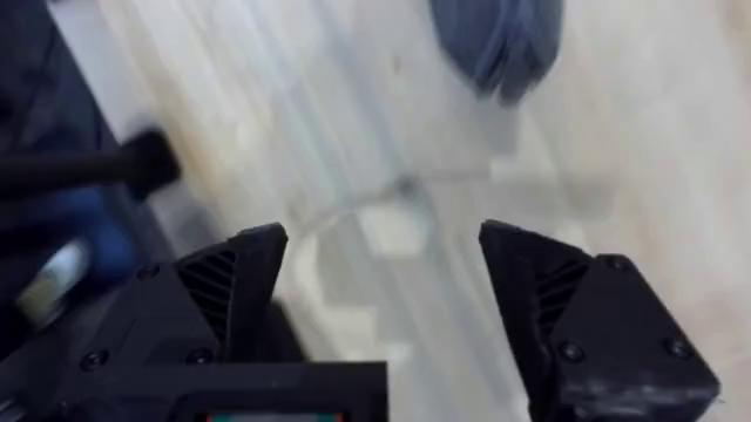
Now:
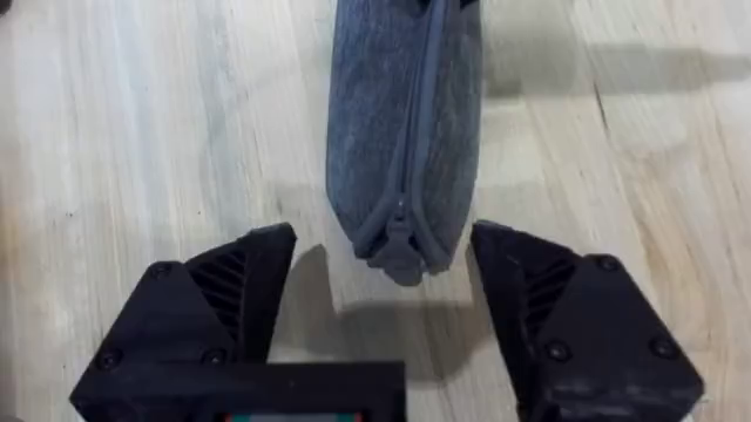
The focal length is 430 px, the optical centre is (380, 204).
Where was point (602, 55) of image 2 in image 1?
out of view
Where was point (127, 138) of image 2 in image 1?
[253, 48]
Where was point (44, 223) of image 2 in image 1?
[215, 135]
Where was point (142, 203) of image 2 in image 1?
[285, 97]
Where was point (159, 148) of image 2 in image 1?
[282, 48]
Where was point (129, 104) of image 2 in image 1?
[244, 18]
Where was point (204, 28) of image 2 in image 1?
out of view
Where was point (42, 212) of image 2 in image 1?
[211, 127]
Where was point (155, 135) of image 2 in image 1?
[275, 38]
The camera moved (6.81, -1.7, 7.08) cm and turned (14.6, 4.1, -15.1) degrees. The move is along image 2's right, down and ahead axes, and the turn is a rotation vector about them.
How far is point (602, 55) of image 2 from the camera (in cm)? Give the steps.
Same point in image 1: out of view, so can't triangulate
Estimated depth ≈ 27.3 cm
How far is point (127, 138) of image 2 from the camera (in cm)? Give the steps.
Same point in image 1: (253, 48)
Lens distortion: small
Without the rotation = (253, 48) rotated by (-14.6, -4.1, 15.1) degrees = (258, 131)
Disparity in x = 258 - 127 = 131 px
Pixels from centre = 258 - 380 = -122 px
Depth = (focal length × move right - pixels from centre × move ahead) / disparity = (430 × 6.81 - (-122) × 7.08) / 131 = (2928.3 - (-863.76)) / 131 = 3792.06 / 131 = 28.9 cm
